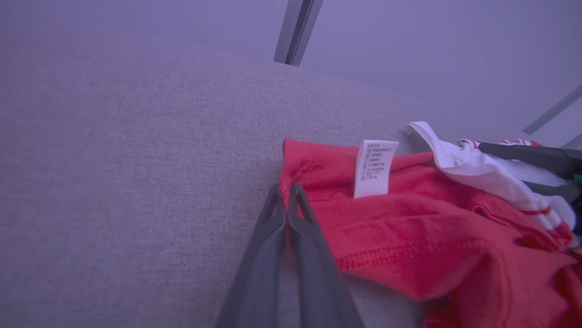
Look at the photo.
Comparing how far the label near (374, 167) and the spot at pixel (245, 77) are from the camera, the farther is the spot at pixel (245, 77).
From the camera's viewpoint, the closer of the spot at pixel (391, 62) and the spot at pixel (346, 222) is the spot at pixel (346, 222).
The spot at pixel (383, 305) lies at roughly eleven centimetres from the camera.
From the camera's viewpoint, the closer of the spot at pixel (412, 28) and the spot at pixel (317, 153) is the spot at pixel (317, 153).
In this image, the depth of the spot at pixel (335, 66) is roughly sixty centimetres.
